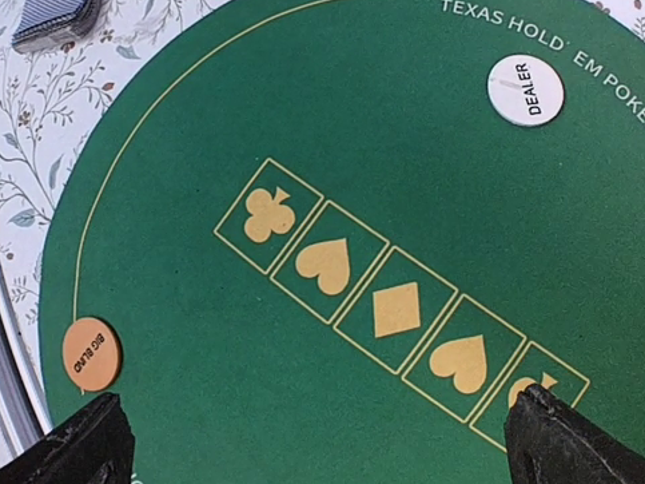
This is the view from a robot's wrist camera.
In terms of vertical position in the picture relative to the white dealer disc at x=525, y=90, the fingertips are further down.
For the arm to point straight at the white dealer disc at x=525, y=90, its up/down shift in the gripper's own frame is 35 millimetres up.
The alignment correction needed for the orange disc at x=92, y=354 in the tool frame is 143 millimetres to the left and 119 millimetres down.
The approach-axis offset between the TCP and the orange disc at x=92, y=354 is 124 millimetres.
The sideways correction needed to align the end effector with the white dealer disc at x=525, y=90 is 125 millimetres to the right.
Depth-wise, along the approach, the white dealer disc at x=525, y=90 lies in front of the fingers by 183 millimetres.
